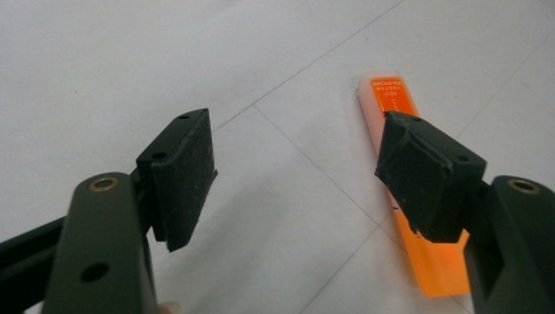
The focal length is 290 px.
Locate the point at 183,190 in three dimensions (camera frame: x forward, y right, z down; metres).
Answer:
(0.082, -0.027, 0.010)

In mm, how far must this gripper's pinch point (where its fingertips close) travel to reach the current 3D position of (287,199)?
40

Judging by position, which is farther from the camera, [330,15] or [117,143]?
[330,15]

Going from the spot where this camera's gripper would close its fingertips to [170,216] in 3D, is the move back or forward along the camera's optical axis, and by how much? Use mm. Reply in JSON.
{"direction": "back", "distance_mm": 27}

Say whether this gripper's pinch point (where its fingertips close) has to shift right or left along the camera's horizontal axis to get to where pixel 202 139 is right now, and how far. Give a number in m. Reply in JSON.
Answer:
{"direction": "left", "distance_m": 0.031}

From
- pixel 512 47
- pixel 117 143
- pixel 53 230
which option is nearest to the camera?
pixel 53 230

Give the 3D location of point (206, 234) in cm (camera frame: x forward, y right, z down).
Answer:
(12.8, -3.2, 3.5)

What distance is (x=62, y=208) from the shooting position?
0.129 metres

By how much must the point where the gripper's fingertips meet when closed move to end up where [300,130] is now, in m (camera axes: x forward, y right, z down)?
(0.049, 0.008, -0.010)

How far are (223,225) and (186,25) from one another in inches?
5.31

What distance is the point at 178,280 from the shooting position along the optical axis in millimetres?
119

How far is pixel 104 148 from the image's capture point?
0.470 feet

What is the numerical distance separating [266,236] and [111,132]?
0.316ft

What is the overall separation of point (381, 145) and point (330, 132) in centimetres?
5.1

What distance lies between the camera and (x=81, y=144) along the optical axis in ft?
0.470

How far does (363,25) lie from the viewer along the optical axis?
0.197m

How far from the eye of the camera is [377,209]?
13.9 centimetres

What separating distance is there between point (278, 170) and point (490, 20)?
0.202 meters

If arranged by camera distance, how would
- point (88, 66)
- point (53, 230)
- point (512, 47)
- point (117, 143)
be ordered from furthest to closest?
point (512, 47) > point (88, 66) > point (117, 143) > point (53, 230)

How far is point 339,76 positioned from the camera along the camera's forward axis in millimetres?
175

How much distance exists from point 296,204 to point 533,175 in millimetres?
131

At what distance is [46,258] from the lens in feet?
0.206

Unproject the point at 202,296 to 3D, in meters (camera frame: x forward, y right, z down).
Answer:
(0.117, -0.031, 0.058)

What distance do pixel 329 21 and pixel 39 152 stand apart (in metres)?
0.188

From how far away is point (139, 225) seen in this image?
2.49 inches

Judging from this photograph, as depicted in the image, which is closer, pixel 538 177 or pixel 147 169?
pixel 147 169
